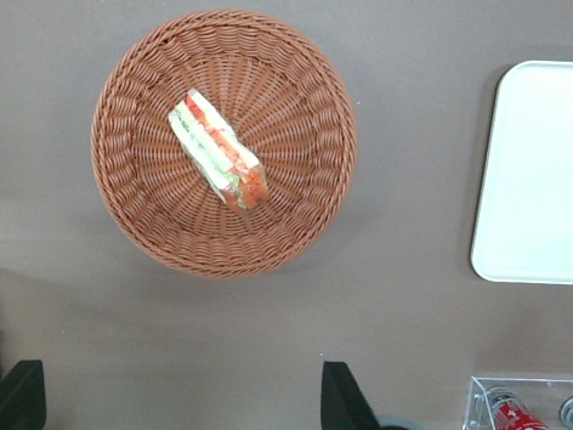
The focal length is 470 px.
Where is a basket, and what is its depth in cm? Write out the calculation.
Location: (271, 83)
Edge pixels: (129, 238), (317, 49)
Size in the image = √((317 - 129)² + (238 - 49)²) = 267 px
Physical size ≈ 29.2 cm
Distance = focal length × physical size / size in the image = 470 × 29.2 / 267 = 51.4 cm
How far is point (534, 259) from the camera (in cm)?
59.0
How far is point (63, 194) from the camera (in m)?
0.594
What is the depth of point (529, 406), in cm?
63.0
